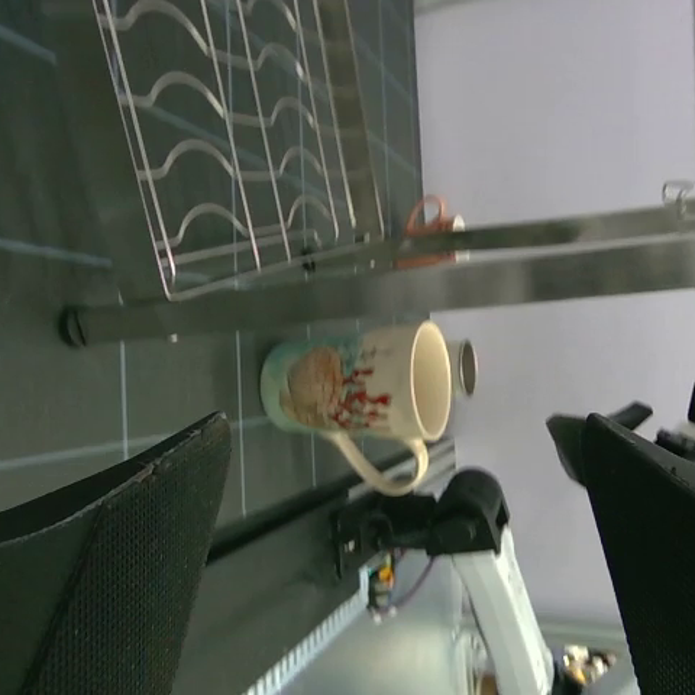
| sensor-to-cream mug near [378, 382] distance | 0.415 m |
| claw tip to the dish rack near [243, 206] distance | 0.318 m |
| the cream mug near [378, 382] horizontal offset from tool tip | 0.023 m left |
